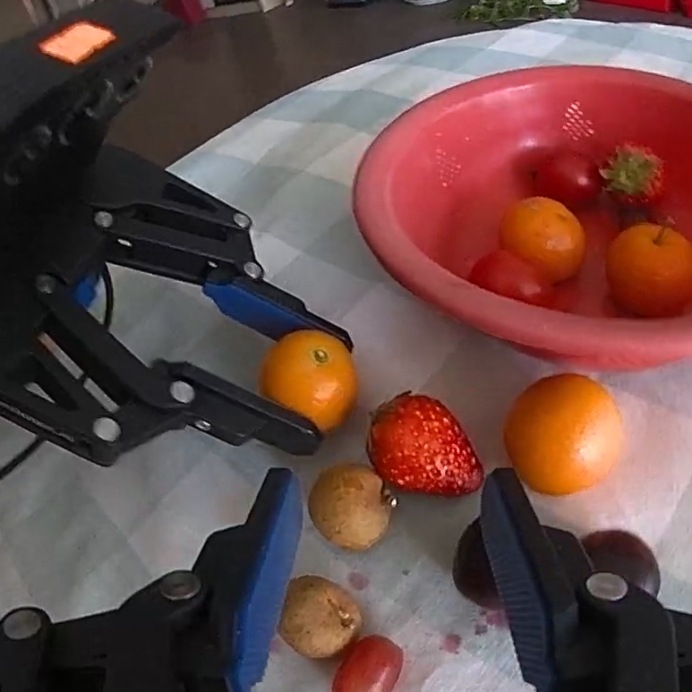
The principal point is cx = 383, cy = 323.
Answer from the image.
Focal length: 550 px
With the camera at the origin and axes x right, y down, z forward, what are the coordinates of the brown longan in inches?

(-0.5, 2.0, 6.5)

